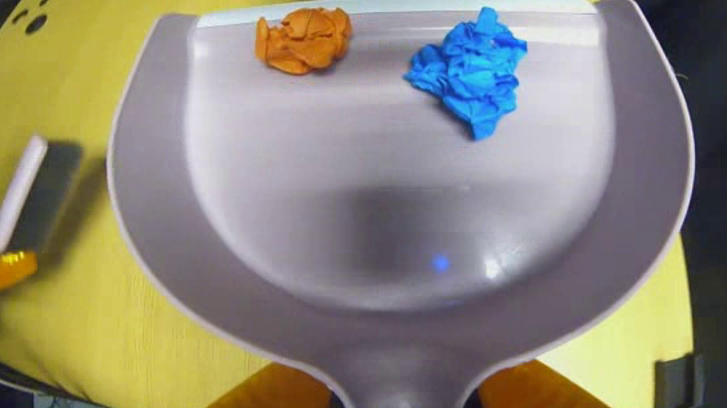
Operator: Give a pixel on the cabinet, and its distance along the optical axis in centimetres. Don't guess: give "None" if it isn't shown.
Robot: None
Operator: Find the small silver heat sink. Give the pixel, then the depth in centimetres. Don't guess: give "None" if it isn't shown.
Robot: None
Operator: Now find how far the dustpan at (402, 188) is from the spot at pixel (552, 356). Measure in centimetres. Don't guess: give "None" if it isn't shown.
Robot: 27.8
